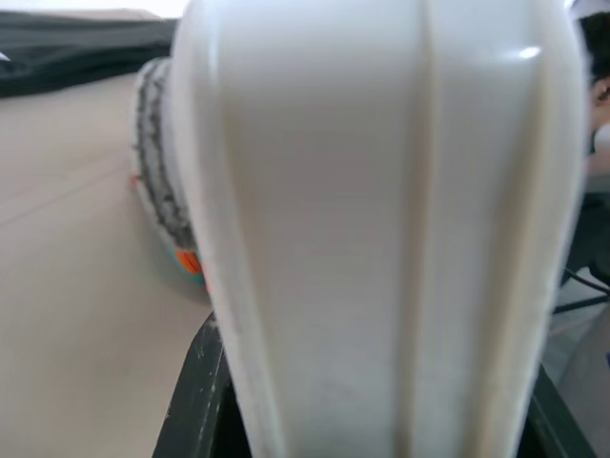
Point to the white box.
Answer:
(382,219)

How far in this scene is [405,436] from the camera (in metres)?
0.061

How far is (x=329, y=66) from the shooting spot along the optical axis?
47mm

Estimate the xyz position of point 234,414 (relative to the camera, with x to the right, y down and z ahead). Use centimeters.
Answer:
(-1.2, 3.0, 6.2)

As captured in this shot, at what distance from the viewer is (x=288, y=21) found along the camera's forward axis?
4.8 cm

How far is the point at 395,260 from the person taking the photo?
0.054 m

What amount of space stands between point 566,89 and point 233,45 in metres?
0.044

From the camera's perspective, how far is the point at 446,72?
47 millimetres

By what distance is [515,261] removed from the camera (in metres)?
0.055

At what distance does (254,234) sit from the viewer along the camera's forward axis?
54 millimetres

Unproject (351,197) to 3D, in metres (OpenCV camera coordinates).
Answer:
(0.006, -0.005, 0.052)

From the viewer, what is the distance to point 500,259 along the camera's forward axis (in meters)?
0.055

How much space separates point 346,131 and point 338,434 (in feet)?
0.155
